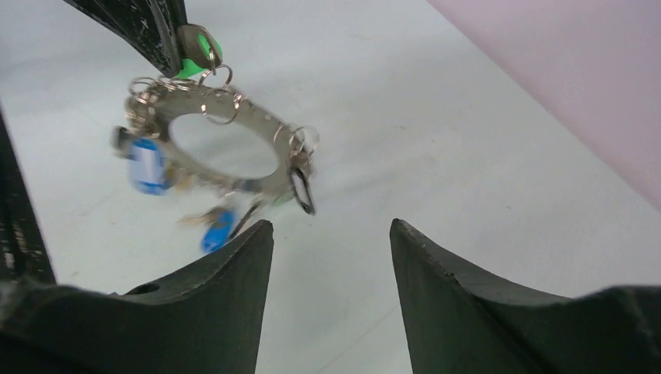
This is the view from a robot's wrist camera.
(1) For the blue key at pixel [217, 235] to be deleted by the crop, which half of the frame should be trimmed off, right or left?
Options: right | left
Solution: left
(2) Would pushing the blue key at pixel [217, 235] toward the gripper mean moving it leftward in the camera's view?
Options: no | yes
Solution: no
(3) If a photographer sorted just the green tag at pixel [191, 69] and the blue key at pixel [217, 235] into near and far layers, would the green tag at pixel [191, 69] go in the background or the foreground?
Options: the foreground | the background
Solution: the foreground
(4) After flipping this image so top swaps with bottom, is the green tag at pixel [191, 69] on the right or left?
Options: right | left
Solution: left
